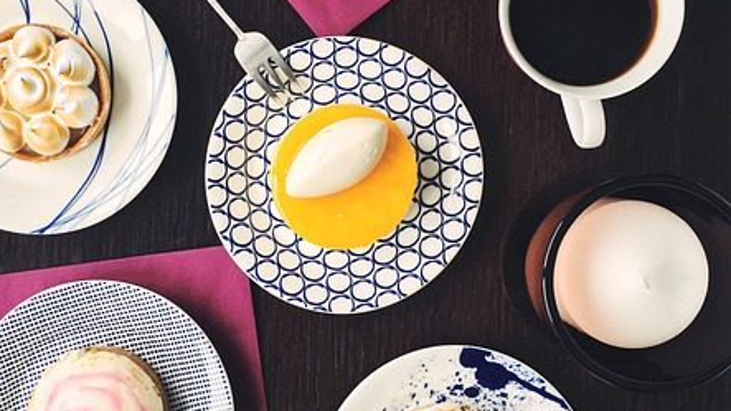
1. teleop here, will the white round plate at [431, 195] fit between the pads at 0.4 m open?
yes
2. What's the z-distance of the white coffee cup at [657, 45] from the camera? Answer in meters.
It's 0.905 m away.
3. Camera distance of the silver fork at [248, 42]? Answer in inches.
Maybe 37.0 in.
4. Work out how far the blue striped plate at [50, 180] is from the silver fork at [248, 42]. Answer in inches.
Roughly 5.6 in in a straight line.
